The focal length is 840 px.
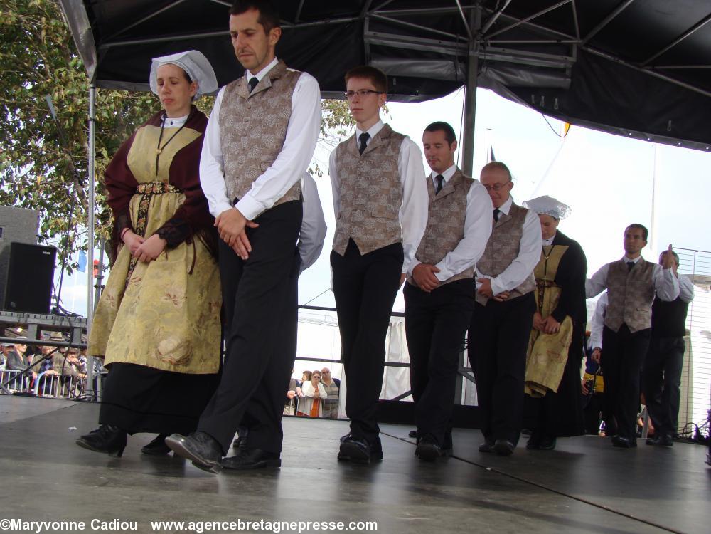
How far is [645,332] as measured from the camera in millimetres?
6207

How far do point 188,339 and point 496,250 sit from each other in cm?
243

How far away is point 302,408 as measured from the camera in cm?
996

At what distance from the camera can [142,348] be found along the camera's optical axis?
296 centimetres

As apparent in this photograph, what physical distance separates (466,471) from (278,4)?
3.86 m

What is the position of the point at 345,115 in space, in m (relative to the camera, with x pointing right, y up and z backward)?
(-0.18, 2.65, -14.81)

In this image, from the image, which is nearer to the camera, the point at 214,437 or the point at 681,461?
the point at 214,437

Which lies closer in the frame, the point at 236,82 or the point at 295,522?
the point at 295,522

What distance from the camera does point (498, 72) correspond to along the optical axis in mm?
6711

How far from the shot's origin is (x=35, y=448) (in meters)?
2.96

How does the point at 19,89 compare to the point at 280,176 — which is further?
the point at 19,89

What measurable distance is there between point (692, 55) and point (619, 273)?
5.88 ft

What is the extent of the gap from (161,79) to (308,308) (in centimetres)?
450

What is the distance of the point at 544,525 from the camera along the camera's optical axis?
2230mm

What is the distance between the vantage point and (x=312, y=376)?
10.1 metres

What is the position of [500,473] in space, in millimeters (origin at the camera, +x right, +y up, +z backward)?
(605, -857, -3514)

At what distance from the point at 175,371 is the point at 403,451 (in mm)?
1595

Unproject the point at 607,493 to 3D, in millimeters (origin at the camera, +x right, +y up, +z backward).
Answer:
(919, -824, -3078)

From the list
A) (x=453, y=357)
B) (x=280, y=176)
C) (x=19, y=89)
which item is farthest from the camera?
(x=19, y=89)

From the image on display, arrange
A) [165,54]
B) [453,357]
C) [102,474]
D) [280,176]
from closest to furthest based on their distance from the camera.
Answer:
[102,474]
[280,176]
[453,357]
[165,54]

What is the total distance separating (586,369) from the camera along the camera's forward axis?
395 inches

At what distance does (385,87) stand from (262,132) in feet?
3.47

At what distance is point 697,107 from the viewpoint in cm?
696
